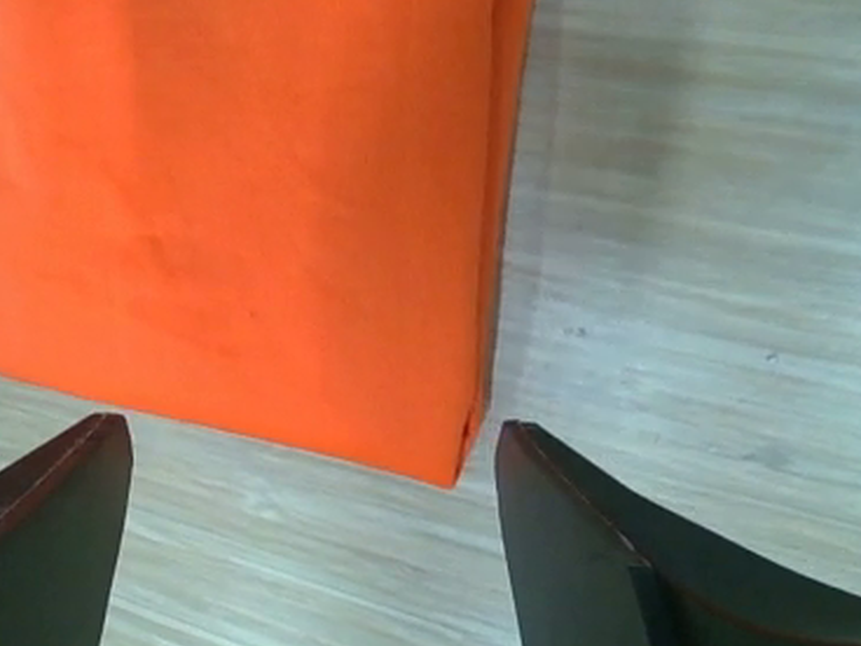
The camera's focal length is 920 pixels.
The orange tee at (141, 55) is located four inches from the end effector's fingertips.
